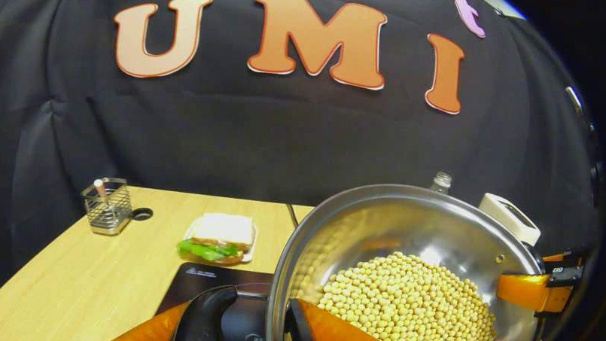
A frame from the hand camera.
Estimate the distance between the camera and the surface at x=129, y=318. That's 20.2 cm.
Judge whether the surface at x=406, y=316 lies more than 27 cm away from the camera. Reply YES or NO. NO
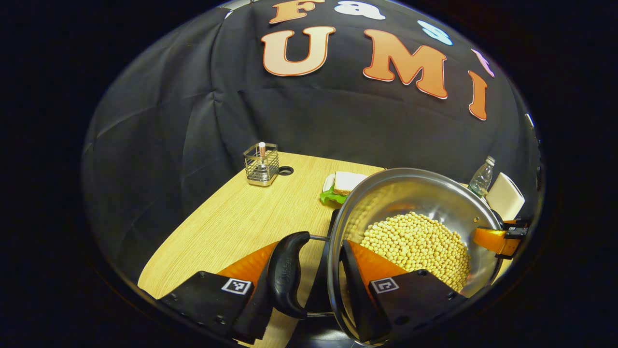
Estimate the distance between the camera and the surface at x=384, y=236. That's 17.4 cm.
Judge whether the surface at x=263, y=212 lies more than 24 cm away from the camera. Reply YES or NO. YES
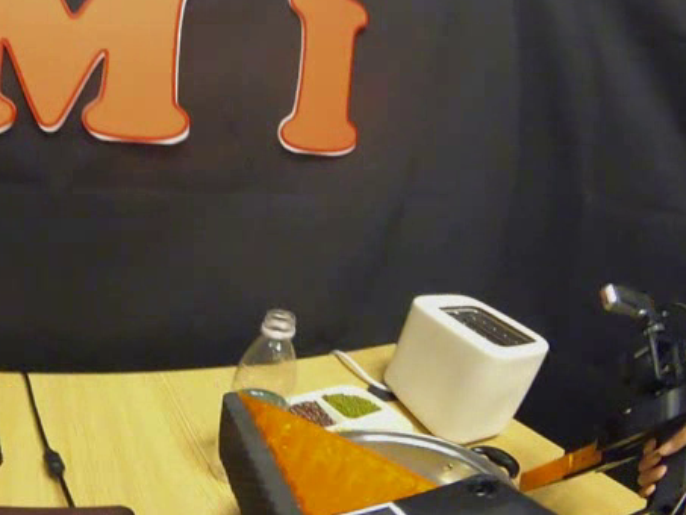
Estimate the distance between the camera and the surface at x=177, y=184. That's 64.8 cm.
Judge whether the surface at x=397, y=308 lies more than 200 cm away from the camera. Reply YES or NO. NO
